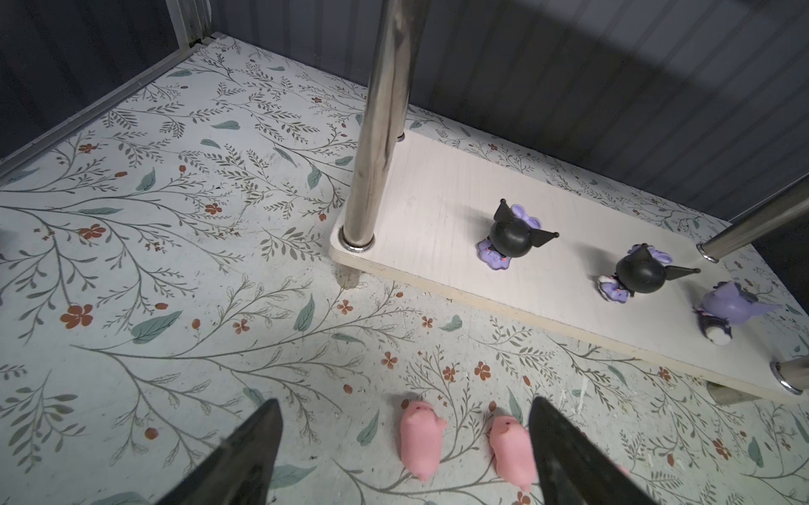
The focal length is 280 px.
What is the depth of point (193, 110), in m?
0.359
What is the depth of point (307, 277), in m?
0.279
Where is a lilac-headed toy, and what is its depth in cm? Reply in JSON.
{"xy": [729, 306], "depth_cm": 28.4}
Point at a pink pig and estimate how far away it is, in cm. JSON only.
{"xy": [422, 425], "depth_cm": 21.0}
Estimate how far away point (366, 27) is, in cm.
48.5
